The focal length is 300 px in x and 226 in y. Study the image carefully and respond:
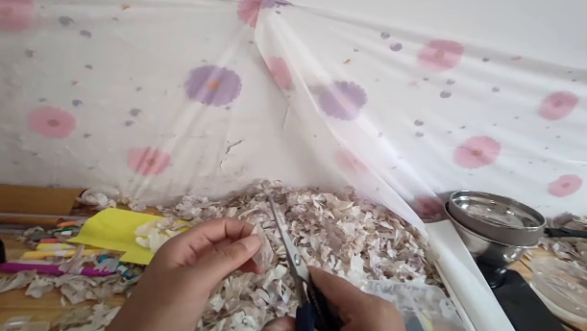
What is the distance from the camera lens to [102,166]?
57.9 cm

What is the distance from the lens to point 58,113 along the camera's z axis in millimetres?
501

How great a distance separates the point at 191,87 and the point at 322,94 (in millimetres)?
221

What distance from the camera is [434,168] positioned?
2.058 ft

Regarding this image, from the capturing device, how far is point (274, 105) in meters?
0.508

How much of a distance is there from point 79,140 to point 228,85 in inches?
11.83

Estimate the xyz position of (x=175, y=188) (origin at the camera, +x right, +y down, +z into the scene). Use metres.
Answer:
(-0.229, 0.055, 0.619)

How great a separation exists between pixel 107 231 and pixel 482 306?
57.9 centimetres

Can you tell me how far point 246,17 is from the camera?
40.6 centimetres

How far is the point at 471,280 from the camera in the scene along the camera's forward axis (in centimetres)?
54.3

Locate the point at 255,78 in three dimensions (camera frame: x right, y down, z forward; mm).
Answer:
(-64, -190, 472)

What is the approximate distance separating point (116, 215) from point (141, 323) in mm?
400

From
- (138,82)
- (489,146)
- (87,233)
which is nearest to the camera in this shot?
(138,82)

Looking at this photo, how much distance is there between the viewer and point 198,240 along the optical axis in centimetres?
24.5

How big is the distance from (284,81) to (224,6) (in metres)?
0.178

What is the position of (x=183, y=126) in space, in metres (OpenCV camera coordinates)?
(-0.195, -0.092, 0.529)

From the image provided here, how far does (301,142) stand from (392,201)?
20.7 cm

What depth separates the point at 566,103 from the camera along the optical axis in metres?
0.555

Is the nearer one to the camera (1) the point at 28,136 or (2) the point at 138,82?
(2) the point at 138,82

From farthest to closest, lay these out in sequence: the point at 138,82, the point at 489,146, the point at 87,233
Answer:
the point at 489,146
the point at 87,233
the point at 138,82

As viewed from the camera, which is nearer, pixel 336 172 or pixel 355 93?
pixel 355 93

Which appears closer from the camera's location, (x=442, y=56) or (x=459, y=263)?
(x=442, y=56)

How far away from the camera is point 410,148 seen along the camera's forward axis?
59.1cm
